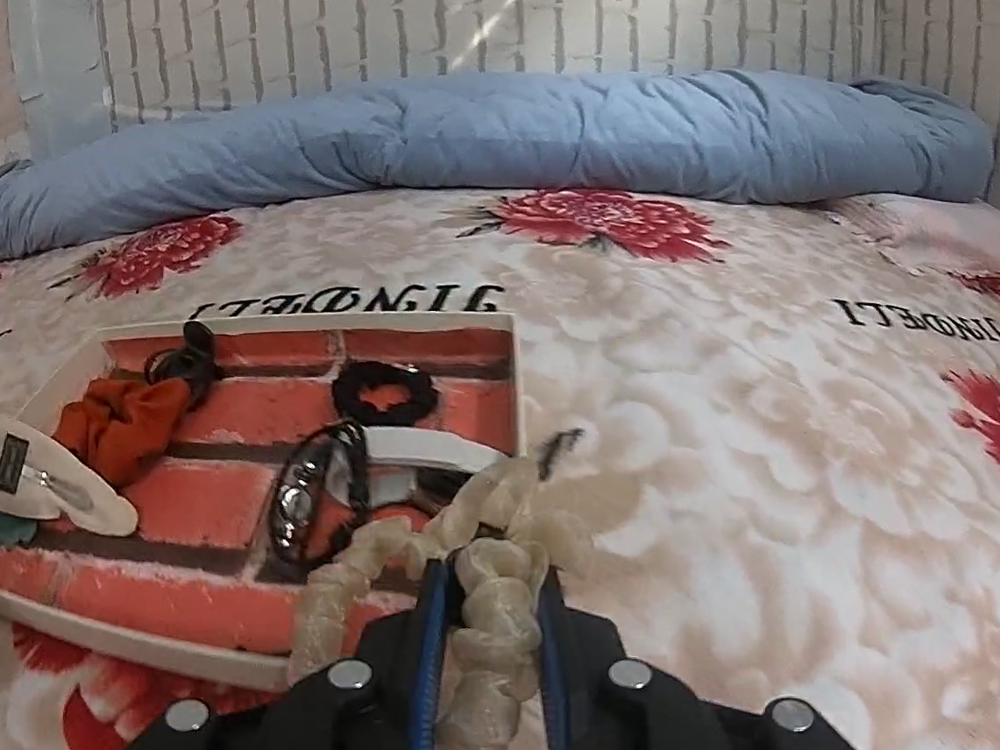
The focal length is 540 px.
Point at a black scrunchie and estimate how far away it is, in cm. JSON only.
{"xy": [360, 376], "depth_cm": 31.7}
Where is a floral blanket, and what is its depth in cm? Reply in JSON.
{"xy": [876, 491], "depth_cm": 24.3}
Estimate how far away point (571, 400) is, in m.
0.322
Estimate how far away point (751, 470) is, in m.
0.263
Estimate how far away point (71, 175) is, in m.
0.661
